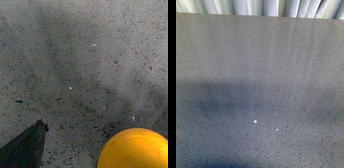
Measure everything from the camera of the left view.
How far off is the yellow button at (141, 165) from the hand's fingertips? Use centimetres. 2.4
